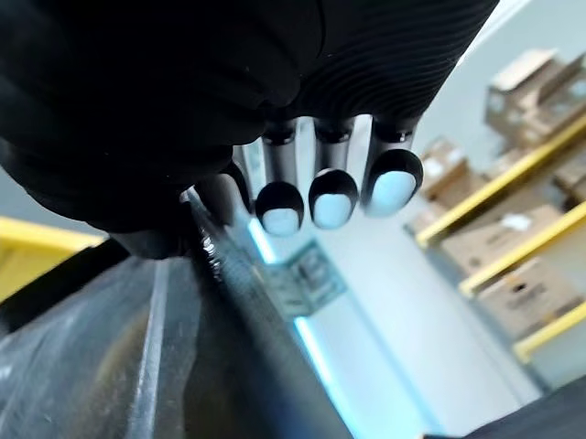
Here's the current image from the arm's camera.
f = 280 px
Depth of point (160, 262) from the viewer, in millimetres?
141

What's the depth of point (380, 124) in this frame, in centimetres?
9

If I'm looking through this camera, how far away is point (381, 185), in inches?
4

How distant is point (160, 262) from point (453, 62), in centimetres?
14

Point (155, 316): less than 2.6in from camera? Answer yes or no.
no

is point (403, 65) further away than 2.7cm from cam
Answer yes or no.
yes

